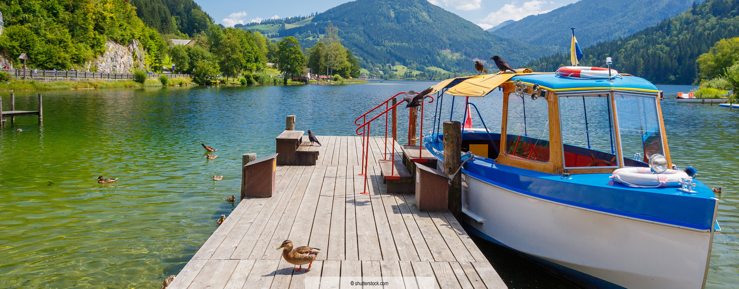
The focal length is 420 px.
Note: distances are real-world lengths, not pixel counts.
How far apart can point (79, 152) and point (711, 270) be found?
1779cm

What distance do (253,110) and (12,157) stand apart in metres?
20.2

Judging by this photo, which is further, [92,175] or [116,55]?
[116,55]

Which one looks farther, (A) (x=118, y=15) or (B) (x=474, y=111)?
(A) (x=118, y=15)

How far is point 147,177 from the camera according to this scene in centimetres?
1177

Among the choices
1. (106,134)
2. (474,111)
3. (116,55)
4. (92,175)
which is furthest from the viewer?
(116,55)

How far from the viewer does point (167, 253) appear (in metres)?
6.96

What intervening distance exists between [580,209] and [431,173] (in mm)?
2347

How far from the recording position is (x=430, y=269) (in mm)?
4773

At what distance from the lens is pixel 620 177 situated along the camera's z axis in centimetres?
506

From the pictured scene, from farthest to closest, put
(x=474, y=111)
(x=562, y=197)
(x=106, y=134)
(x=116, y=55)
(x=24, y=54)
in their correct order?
(x=116, y=55)
(x=24, y=54)
(x=474, y=111)
(x=106, y=134)
(x=562, y=197)

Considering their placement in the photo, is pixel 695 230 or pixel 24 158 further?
pixel 24 158

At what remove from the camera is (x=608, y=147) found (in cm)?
642

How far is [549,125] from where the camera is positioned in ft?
19.7

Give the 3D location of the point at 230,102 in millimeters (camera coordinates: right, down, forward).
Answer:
(-13460, -4088, 40969)

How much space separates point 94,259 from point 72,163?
8184mm

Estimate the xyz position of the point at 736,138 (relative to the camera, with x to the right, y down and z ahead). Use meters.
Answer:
(18.78, -0.29, 21.61)

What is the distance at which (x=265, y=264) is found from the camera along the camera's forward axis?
4.80 m

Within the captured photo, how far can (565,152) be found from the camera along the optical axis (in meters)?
6.87

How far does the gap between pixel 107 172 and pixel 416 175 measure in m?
9.64

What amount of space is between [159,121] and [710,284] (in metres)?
25.6

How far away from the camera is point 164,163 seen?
1362 cm

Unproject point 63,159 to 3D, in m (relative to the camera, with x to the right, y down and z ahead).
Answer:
(-9.87, 0.49, 13.62)
